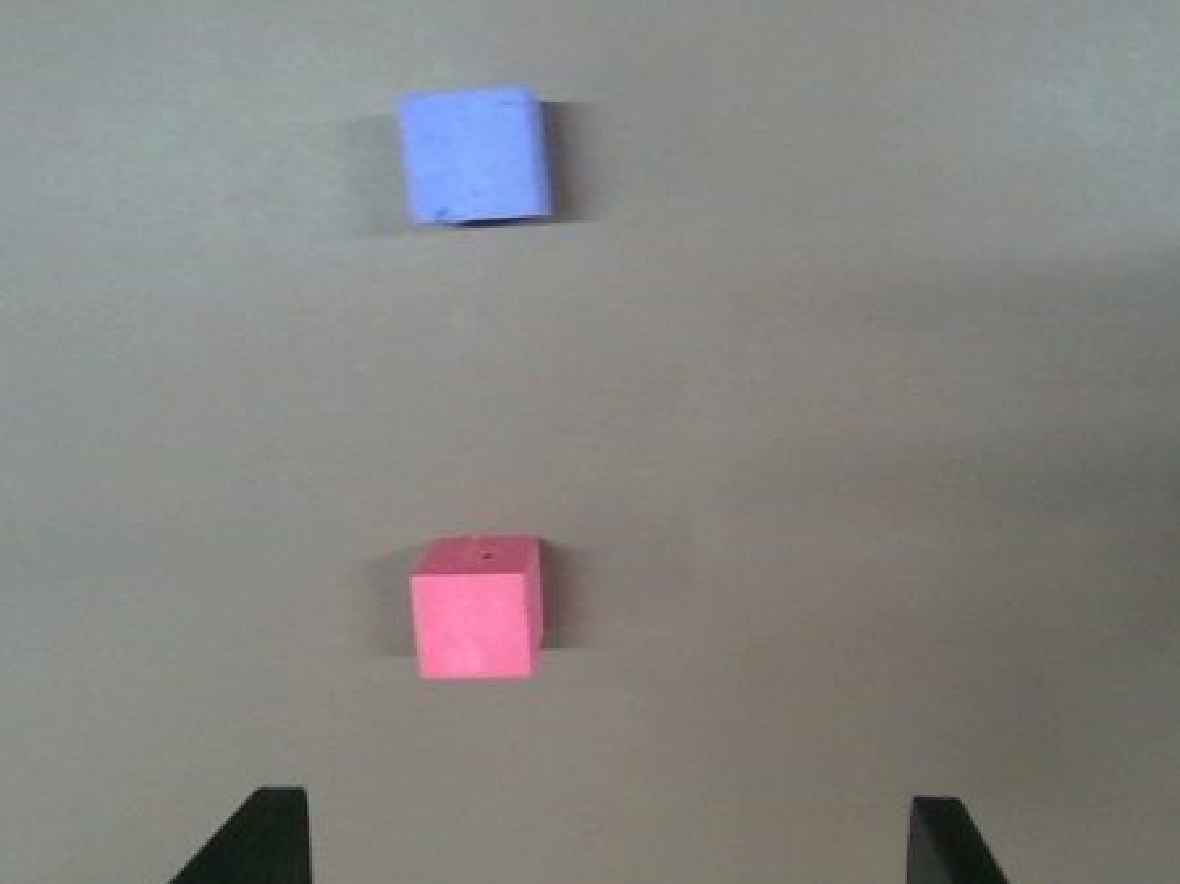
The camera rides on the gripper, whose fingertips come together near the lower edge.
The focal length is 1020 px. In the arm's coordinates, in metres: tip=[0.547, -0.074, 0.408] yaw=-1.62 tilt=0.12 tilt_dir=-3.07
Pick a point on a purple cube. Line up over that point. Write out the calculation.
Purple cube: pixel (475, 156)
Spot straight below the gripper: (645, 427)
Error right in the picture: about -0.076 m
Error up in the picture: about 0.142 m
Picture right, in the arm's axes = (cos(yaw), sin(yaw)) = (cos(-1.62), sin(-1.62)) = (-0.049, -0.999)
Picture up, in the arm's axes = (-sin(yaw), cos(yaw)) = (0.999, -0.049)
Move = error right * picture right + error up * picture up = -0.076 * (-0.049, -0.999) + 0.142 * (0.999, -0.049) = (0.146, 0.069) m
New position = tip + move = (0.547, -0.074) + (0.146, 0.069) = (0.693, -0.005) m
Length of the move = sqrt(0.146^2 + 0.069^2) = 0.161 m
Lined up before moving (within 0.02 m)? 0.161 >= 0.02, so no
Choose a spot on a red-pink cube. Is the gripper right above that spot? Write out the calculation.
Red-pink cube: pixel (475, 607)
Spot straight below the gripper: (645, 427)
Error right in the picture: about -0.090 m
Error up in the picture: about -0.085 m
Picture right, in the arm's axes = (cos(yaw), sin(yaw)) = (cos(-1.62), sin(-1.62)) = (-0.049, -0.999)
Picture up, in the arm's axes = (-sin(yaw), cos(yaw)) = (0.999, -0.049)
Move = error right * picture right + error up * picture up = -0.090 * (-0.049, -0.999) + (-0.085) * (0.999, -0.049) = (-0.081, 0.094) m
New position = tip + move = (0.547, -0.074) + (-0.081, 0.094) = (0.466, 0.020) m
Length of the move = sqrt((-0.081)^2 + 0.094^2) = 0.124 m
Lined up (within 0.02 m)? 0.124 >= 0.02, so no
